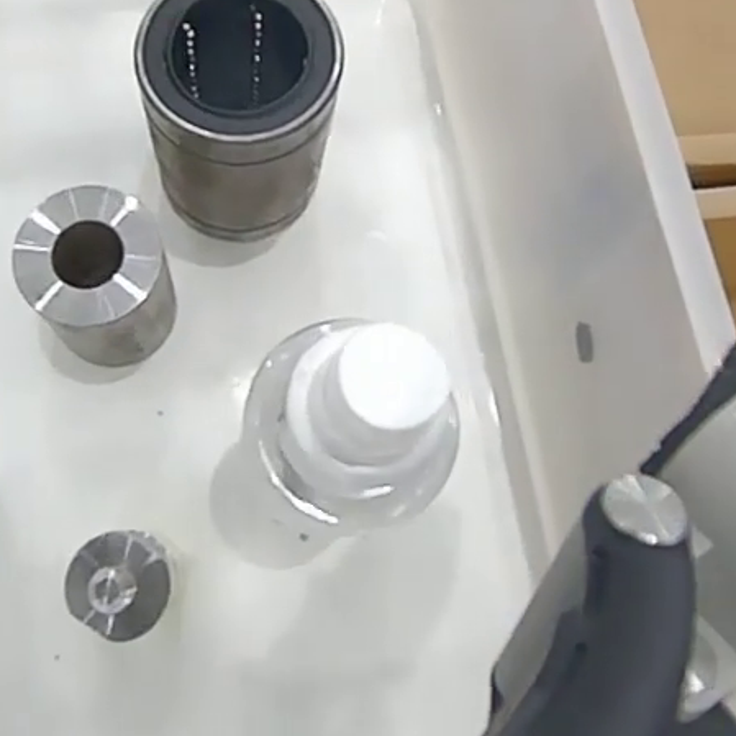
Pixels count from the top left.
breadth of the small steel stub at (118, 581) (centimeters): 2.5
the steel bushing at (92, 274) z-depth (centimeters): 20.8
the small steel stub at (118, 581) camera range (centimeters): 18.1
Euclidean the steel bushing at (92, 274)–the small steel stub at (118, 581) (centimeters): 7.8
